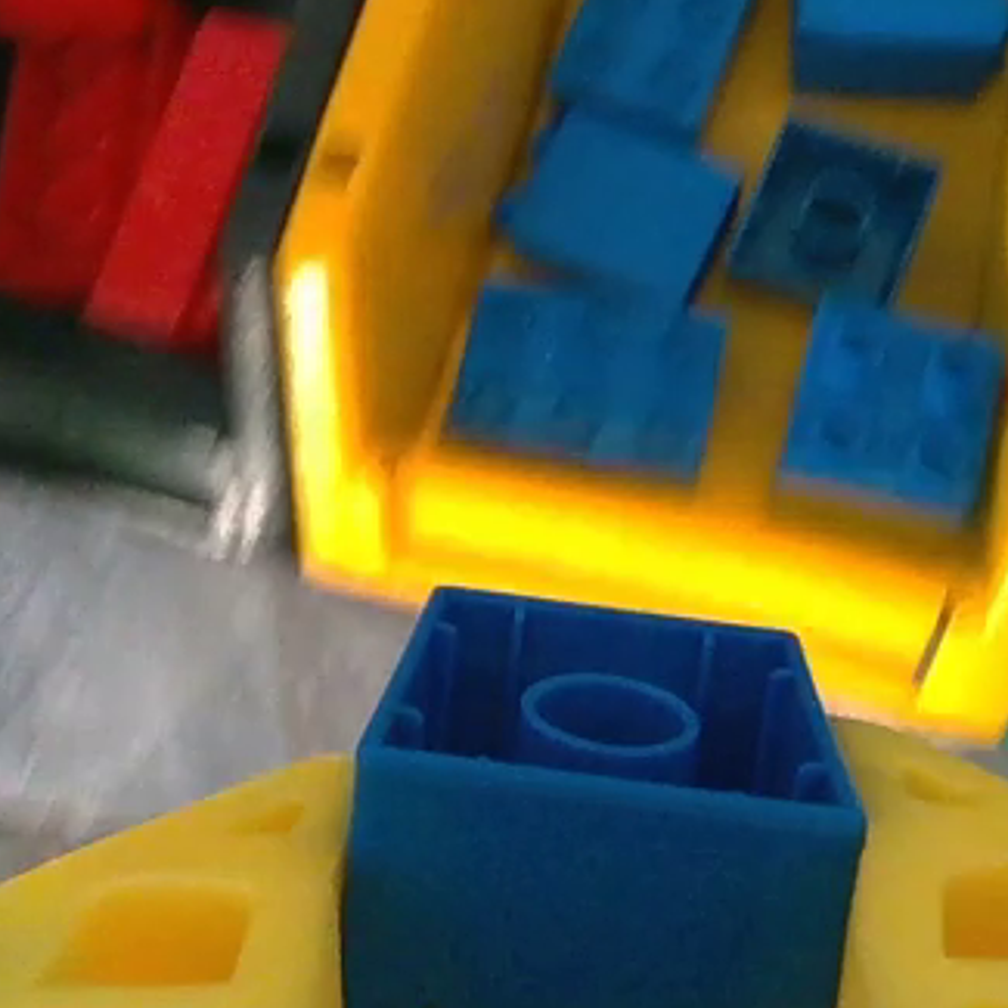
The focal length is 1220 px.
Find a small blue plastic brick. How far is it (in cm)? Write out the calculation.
Pixel: (609, 826)
Edges: (352, 814), (850, 880)
Size in pixels = √((850 - 352)² + (880 - 814)²) = 502 px
Real size ≈ 2.9 cm
Depth = focal length × real size / size in pixels = 1220 × 2.9 / 502 = 7.0 cm
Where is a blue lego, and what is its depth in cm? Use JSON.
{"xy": [907, 4], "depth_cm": 23.4}
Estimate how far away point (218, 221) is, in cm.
23.0
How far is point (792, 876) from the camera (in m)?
0.07
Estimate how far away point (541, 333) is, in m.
0.23
